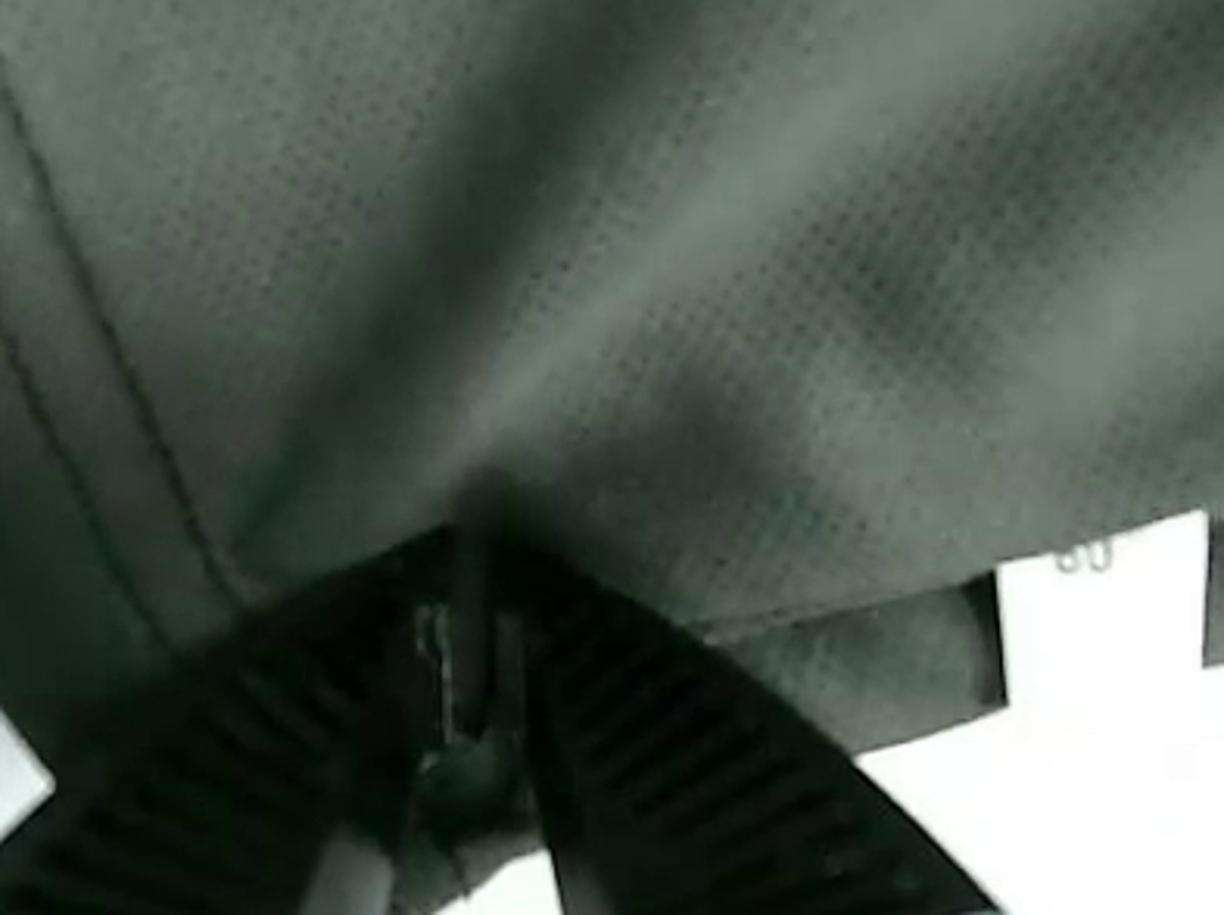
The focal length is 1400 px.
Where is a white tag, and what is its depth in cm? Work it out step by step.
Pixel: (1100, 583)
Edges: (1005, 633), (1205, 600)
Apparent size = √((1205 - 1005)² + (633 - 600)²) = 203 px
True size ≈ 1.8 cm
Depth = focal length × true size / apparent size = 1400 × 1.8 / 203 = 12.4 cm
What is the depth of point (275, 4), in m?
0.110
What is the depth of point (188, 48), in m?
0.111
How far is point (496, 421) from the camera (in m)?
0.118
